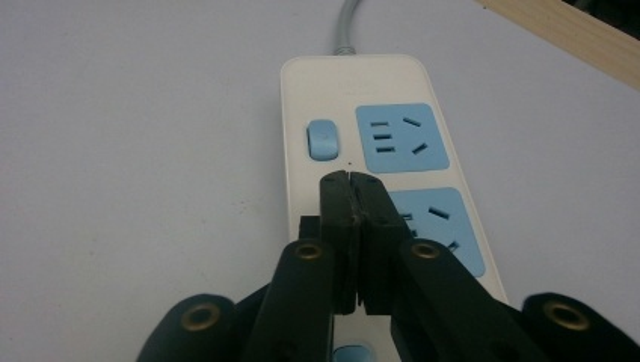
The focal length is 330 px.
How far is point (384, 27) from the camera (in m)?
0.214
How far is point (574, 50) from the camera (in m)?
0.236
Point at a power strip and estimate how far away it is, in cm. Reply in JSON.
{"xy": [363, 121], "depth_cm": 13.8}
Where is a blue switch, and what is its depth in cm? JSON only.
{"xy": [320, 130], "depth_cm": 13.2}
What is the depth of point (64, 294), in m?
0.126
